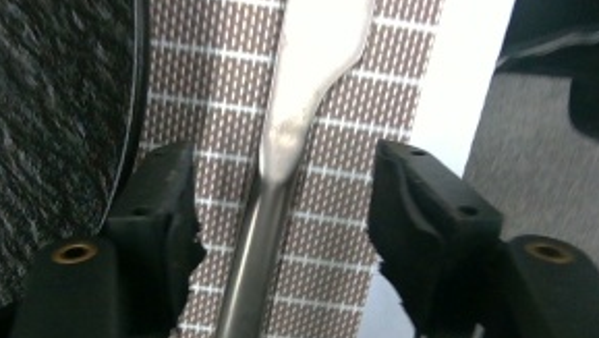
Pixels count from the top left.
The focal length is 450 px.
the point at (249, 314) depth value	10.5cm
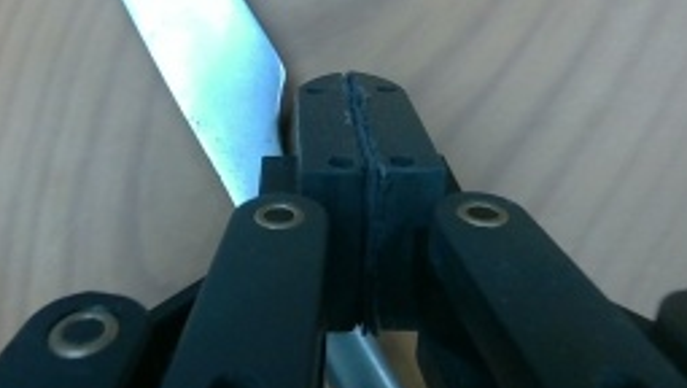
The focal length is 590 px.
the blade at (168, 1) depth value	10.8cm
